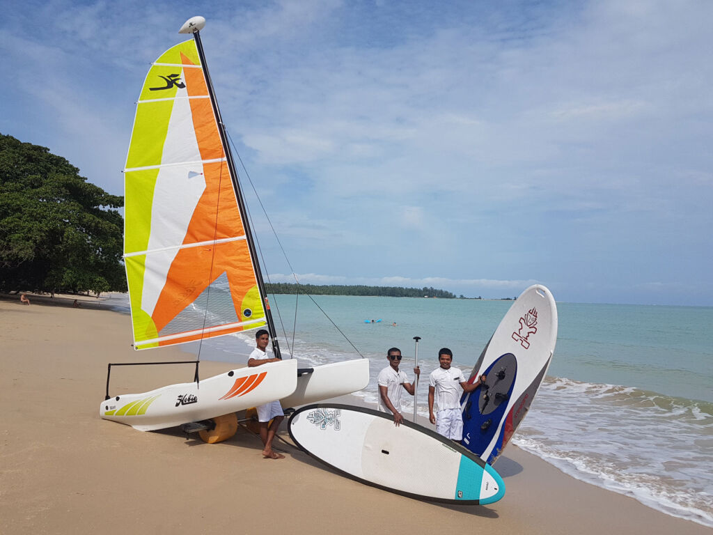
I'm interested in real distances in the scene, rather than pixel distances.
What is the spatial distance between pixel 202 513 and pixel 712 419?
8.44 m

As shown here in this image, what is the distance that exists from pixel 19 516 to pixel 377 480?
2466mm

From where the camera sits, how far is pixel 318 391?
16.7ft

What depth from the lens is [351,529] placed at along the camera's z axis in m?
3.17

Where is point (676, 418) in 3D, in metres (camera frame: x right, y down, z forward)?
(5.30, 2.50, 7.93)

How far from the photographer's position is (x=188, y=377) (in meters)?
8.48

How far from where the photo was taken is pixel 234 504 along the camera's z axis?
134 inches

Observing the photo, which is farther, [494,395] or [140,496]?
[494,395]

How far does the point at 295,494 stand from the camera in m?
3.65

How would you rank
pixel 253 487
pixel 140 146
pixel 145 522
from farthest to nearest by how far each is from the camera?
pixel 140 146 → pixel 253 487 → pixel 145 522

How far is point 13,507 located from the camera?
300 centimetres

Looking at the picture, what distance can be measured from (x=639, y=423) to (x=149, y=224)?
7.64m

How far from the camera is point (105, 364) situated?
28.7ft

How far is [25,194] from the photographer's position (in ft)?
62.6

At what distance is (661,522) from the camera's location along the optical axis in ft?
12.8

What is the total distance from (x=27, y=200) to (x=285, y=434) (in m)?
18.2

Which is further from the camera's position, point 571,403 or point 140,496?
point 571,403

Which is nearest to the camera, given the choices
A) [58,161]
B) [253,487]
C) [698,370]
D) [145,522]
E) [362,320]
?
[145,522]

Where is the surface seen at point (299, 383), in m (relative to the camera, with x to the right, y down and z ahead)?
(-0.60, 1.23, 5.09)

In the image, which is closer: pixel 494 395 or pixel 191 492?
pixel 191 492

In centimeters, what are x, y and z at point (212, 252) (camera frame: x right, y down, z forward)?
(-163, -17, 539)

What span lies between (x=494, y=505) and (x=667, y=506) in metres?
1.69

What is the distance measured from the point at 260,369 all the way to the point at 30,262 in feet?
66.9
